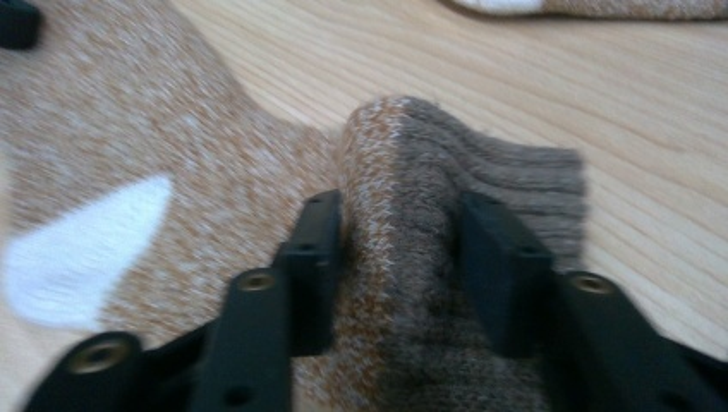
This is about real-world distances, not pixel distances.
Q: How distant is the point at x=673, y=67 from the point at x=694, y=315? No need to be exact.
A: Looks like 4 inches.
Q: Tell me the distance from the camera to the point at x=440, y=227. No need to be exact.
A: It's about 4 inches away.
Q: Is the point at x=558, y=242 further away from the camera than the point at x=129, y=43?
A: nope
Q: What distance is the point at x=320, y=261 from the camera at? No need to be exact.
A: About 3 inches.
